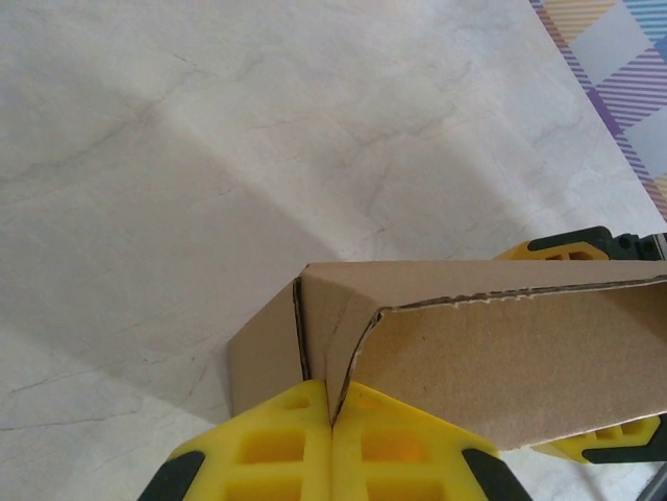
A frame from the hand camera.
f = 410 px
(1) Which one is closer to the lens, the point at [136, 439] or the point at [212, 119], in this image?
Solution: The point at [136, 439].
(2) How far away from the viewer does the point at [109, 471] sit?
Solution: 19.3 centimeters.
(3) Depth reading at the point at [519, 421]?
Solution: 14.7 centimeters.
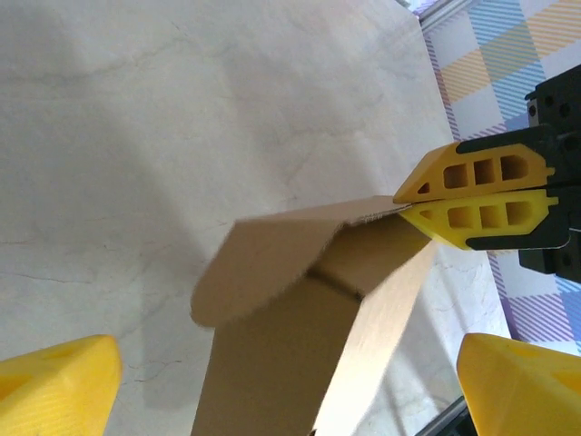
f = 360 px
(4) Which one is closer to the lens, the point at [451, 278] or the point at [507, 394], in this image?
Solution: The point at [507, 394].
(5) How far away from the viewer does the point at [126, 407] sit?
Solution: 22.6 centimeters.
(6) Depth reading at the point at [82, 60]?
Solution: 26.6 centimeters.
